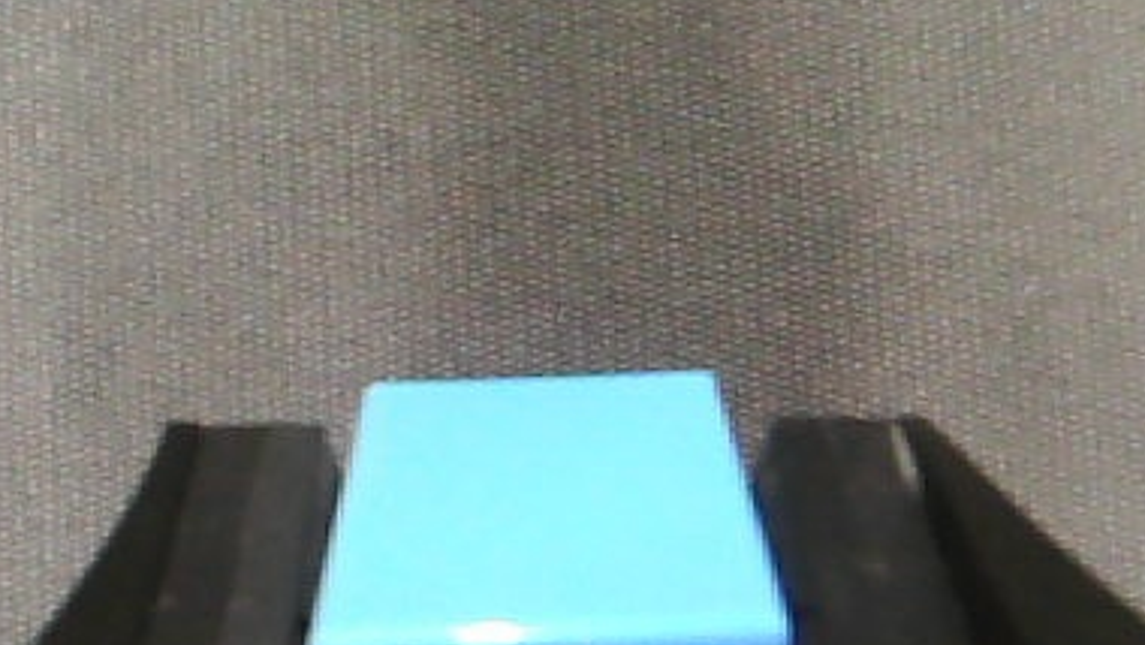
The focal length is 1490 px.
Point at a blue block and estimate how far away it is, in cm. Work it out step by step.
Position in the image: (552, 631)
Edge pixels: (315, 622), (788, 640)
Apparent size = √((788 − 315)² + (640 − 622)²) = 473 px
Physical size ≈ 2.6 cm
Distance = focal length × physical size / apparent size = 1490 × 2.6 / 473 = 8.2 cm
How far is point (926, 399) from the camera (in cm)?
24.8
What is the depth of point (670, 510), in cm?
9.2
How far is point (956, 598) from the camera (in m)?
0.088
